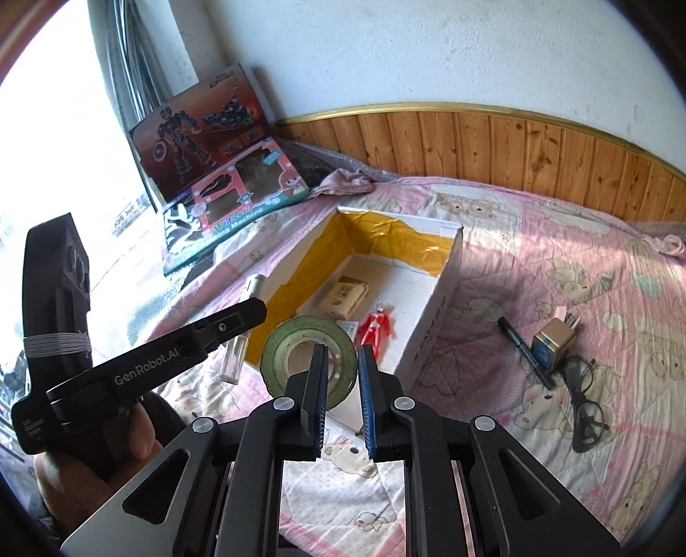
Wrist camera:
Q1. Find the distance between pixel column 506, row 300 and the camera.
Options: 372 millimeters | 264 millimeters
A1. 372 millimeters

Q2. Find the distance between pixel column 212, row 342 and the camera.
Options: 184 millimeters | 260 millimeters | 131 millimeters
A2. 131 millimeters

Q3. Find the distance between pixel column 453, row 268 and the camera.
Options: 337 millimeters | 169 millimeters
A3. 337 millimeters

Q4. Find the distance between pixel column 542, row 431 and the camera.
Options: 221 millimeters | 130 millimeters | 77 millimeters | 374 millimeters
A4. 221 millimeters

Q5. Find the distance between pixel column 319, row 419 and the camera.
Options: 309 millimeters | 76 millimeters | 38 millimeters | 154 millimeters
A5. 76 millimeters

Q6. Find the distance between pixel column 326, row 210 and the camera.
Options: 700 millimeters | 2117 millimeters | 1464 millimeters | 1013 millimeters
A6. 700 millimeters

